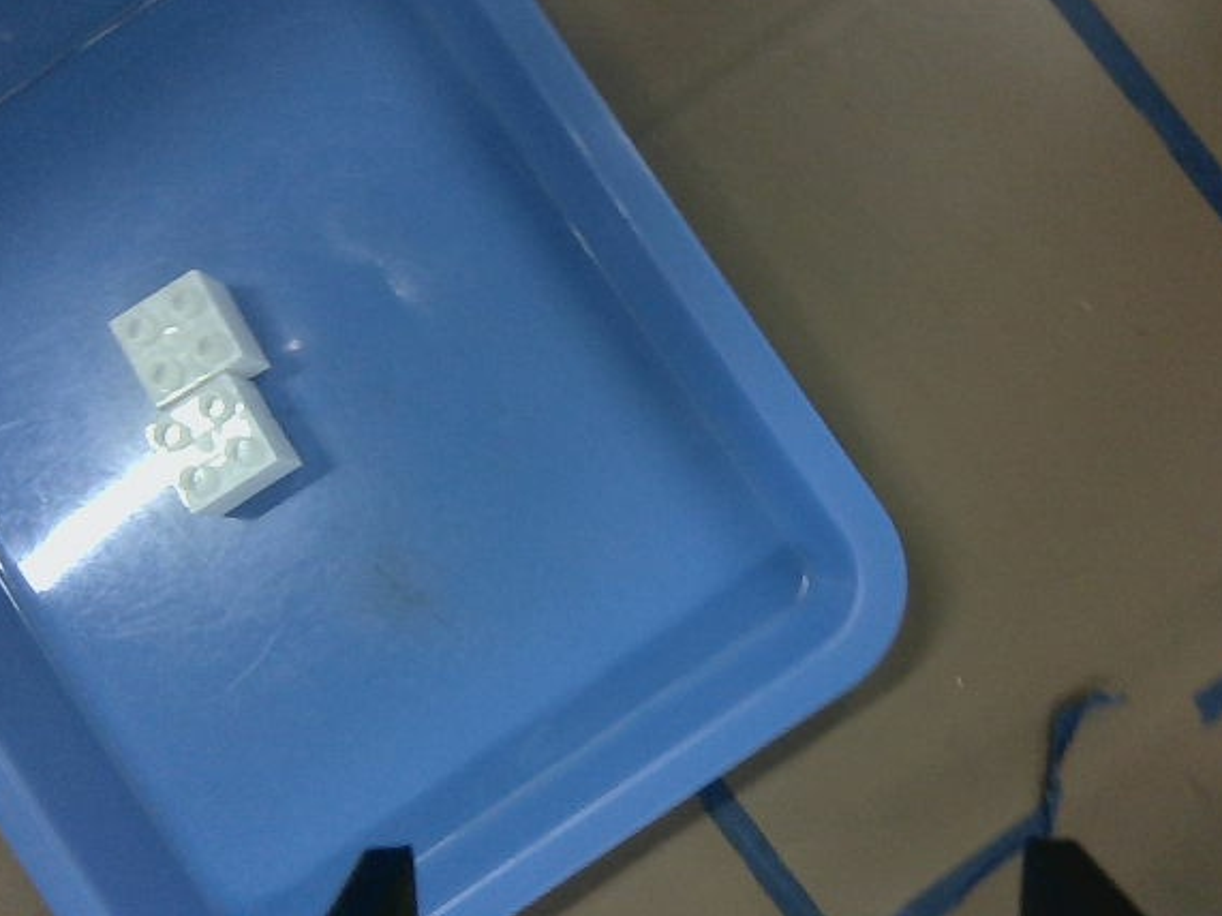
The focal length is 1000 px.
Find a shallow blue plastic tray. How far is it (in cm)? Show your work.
Position in the image: (572, 559)
Edge pixels: (40, 77), (575, 870)
Apparent size = sqrt((575 - 40)^2 + (870 - 77)^2) = 957 px
True size ≈ 30.9 cm
Distance = focal length * true size / apparent size = 1000 * 30.9 / 957 = 32.3 cm
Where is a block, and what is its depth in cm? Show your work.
Position in the image: (187, 334)
Edge pixels: (135, 373), (239, 313)
Apparent size = sqrt((239 - 135)^2 + (373 - 313)^2) = 120 px
True size ≈ 3.6 cm
Distance = focal length * true size / apparent size = 1000 * 3.6 / 120 = 30.0 cm
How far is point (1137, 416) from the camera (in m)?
0.307
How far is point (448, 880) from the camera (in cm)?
29.4
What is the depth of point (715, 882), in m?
0.308
